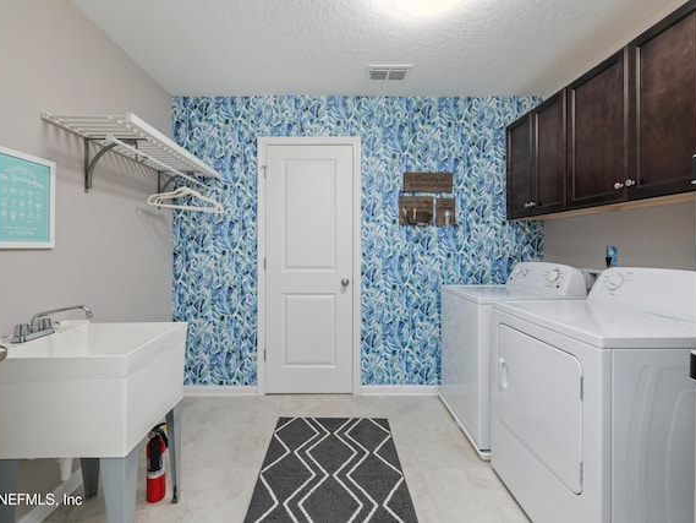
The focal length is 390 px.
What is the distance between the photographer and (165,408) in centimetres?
161

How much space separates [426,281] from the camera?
3225 mm

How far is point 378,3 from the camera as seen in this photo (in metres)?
1.96

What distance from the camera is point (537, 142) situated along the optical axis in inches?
106

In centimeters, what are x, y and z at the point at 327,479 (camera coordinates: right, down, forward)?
(-11, 115, 204)

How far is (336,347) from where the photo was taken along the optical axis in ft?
10.6

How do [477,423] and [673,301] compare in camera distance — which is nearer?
[673,301]

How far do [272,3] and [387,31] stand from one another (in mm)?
659

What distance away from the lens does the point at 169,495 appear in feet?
6.22

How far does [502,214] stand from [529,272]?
24.2 inches

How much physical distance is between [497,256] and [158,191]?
274cm

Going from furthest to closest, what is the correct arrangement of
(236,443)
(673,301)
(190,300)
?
(190,300) → (236,443) → (673,301)

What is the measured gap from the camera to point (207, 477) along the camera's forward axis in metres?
2.05

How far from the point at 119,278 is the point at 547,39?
298 centimetres

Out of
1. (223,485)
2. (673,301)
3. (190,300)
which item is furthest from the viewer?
(190,300)

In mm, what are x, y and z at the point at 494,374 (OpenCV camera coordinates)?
(772, 593, 2062)

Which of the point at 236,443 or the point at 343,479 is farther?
the point at 236,443

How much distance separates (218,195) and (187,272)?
0.68m

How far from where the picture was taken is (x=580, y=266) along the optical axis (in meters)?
2.77

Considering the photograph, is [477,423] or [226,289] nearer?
[477,423]

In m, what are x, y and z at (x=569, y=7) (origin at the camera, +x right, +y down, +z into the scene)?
(1.15, -1.32, 2.04)

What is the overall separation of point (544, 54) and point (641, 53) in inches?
33.8

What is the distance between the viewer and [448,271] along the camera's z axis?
3.23m
